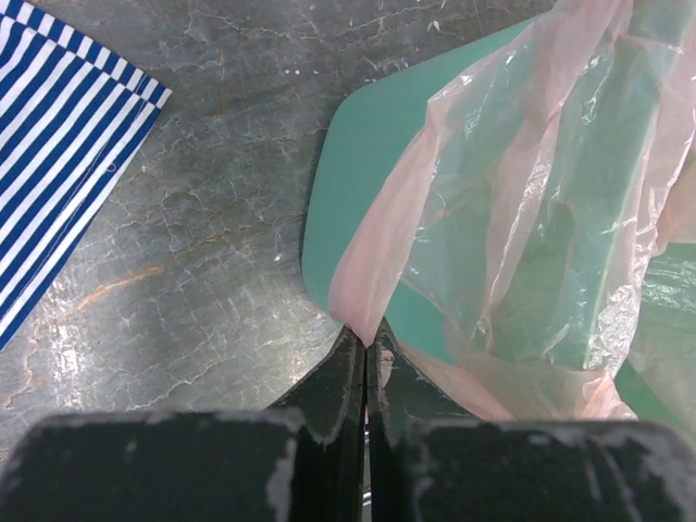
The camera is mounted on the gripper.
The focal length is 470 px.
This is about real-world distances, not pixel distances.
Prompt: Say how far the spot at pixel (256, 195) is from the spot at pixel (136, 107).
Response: 0.091 m

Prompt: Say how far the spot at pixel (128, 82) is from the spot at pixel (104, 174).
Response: 0.057 m

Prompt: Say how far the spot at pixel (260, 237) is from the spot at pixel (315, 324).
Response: 0.084 m

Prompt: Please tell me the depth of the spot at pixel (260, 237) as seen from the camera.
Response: 0.342 m

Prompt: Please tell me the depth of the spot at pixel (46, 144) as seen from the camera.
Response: 0.275 m

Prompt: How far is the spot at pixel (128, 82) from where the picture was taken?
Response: 0.284 m

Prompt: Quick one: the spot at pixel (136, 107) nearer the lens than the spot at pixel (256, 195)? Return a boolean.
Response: true

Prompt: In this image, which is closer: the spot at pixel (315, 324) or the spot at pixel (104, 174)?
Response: the spot at pixel (104, 174)

